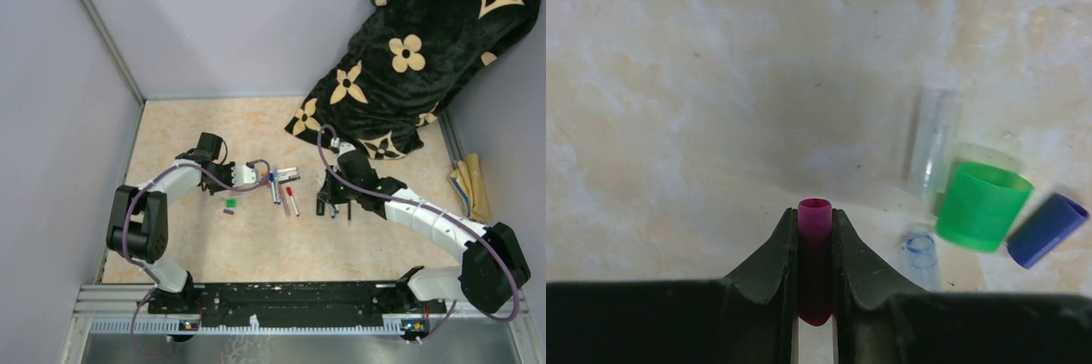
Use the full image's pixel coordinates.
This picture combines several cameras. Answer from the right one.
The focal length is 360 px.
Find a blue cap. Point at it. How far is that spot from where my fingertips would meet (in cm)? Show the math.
Where the fingertips would meet: at (817, 217), depth ≈ 14.9 cm
Blue cap: at (1047, 219), depth ≈ 13.5 cm
Ahead = object depth - fingertip depth = 13.5 - 14.9 = -1.4 cm
Right of the fingertips ≈ 8.7 cm
Down from the fingertips ≈ -0.1 cm
Total distance = sqrt(ahead^2 + right^2 + down^2) = sqrt((-1.4)^2 + 8.7^2 + (-0.1)^2) = 8.8 cm
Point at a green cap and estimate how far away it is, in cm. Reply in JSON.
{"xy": [981, 206], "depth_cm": 13.2}
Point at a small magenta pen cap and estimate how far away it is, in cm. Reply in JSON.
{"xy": [814, 221], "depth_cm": 11.1}
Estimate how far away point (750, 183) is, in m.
0.167
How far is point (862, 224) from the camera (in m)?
0.162
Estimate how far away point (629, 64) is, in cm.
15.4
